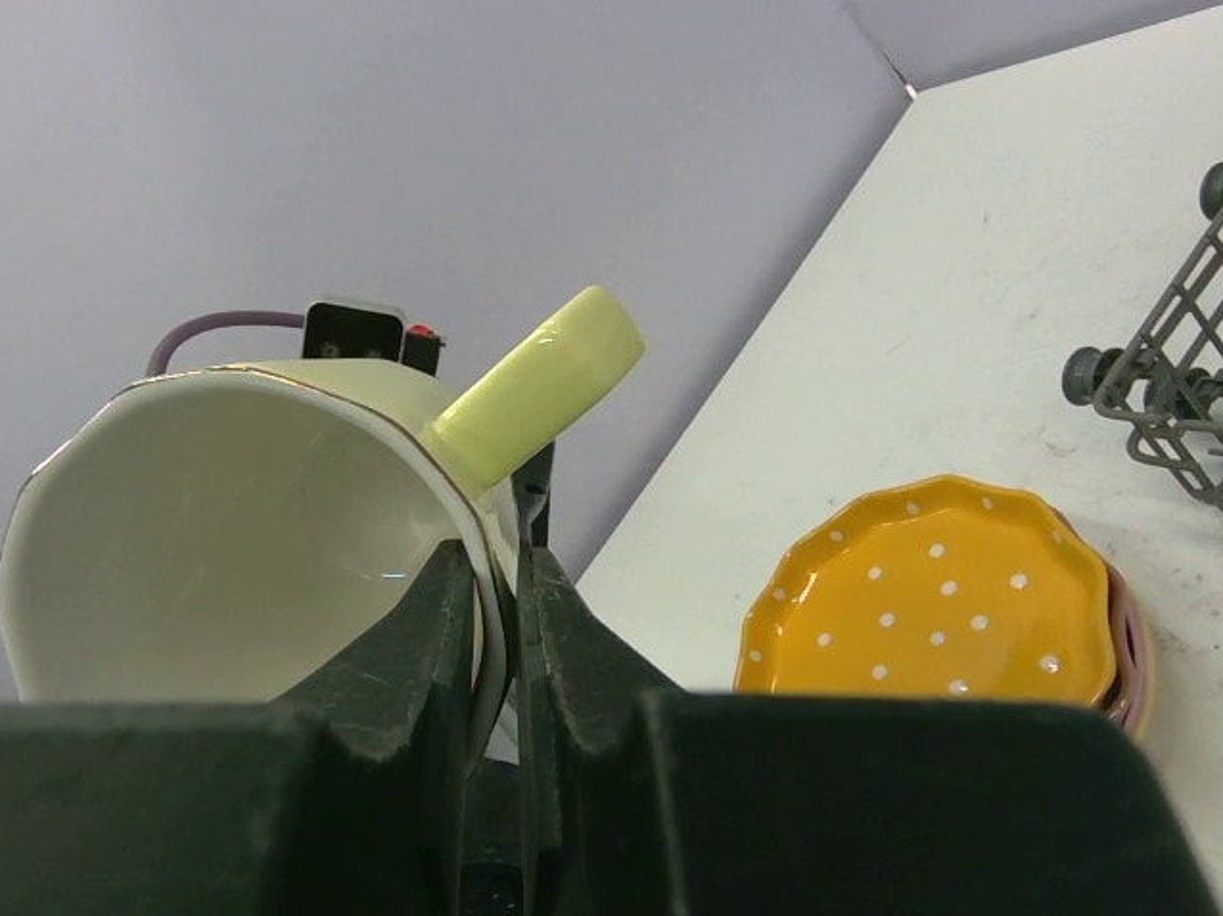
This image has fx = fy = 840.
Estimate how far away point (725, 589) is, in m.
0.637
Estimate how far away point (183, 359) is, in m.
0.672
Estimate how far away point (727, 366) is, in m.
0.840
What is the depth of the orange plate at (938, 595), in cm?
44.1
